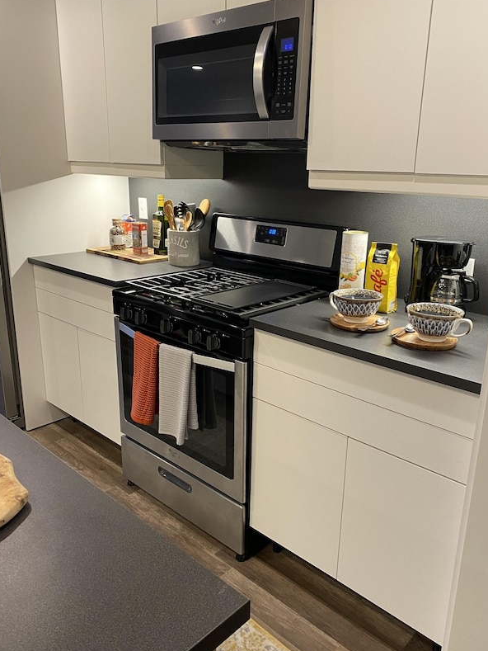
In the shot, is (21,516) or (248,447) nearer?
(21,516)

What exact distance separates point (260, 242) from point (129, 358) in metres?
0.76

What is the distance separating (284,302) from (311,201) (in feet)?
1.70

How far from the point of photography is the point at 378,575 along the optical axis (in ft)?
5.43

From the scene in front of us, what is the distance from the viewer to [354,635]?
1740mm

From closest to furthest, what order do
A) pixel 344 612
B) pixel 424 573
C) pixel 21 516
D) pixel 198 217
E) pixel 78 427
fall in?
pixel 21 516, pixel 424 573, pixel 344 612, pixel 198 217, pixel 78 427

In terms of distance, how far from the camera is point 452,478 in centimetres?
143

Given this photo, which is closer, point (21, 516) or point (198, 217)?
point (21, 516)

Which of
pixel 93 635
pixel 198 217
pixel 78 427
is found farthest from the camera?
pixel 78 427

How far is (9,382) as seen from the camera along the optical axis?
2876 millimetres

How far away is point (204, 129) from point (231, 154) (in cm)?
50

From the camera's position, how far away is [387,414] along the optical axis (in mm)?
1530

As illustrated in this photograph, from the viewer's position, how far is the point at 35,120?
2.64 m

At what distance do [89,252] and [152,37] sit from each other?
47.2 inches

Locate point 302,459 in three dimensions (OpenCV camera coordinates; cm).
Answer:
(19, 44, 178)

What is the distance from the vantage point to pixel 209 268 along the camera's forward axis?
2569 mm

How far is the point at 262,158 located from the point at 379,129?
0.85 meters

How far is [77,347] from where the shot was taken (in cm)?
267

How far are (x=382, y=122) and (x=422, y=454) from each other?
96cm

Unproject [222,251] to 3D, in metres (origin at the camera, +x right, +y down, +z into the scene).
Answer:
(-0.10, -0.35, 2.57)

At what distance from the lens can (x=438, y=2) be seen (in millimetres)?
1423

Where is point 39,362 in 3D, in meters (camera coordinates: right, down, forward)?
(-1.11, 0.20, 2.96)

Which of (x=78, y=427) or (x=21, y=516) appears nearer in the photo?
(x=21, y=516)
